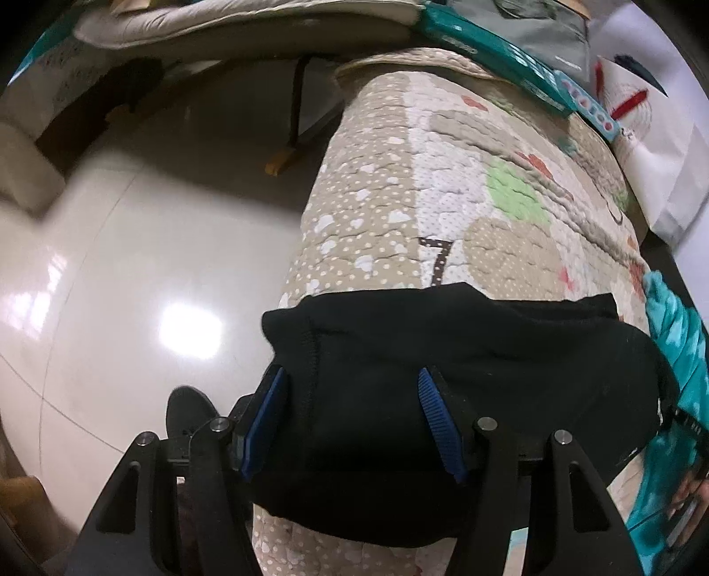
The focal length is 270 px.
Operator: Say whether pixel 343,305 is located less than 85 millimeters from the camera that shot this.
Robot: nope
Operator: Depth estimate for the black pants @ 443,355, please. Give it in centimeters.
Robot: Roughly 13.1 centimeters from the viewpoint.
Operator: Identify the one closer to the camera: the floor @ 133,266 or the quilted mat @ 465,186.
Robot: The quilted mat is closest.
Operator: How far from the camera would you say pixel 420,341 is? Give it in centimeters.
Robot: Looks like 13.2 centimeters.
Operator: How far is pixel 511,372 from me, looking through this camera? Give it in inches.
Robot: It's 5.1 inches away.
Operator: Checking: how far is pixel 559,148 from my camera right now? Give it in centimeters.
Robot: It's about 35.2 centimeters away.
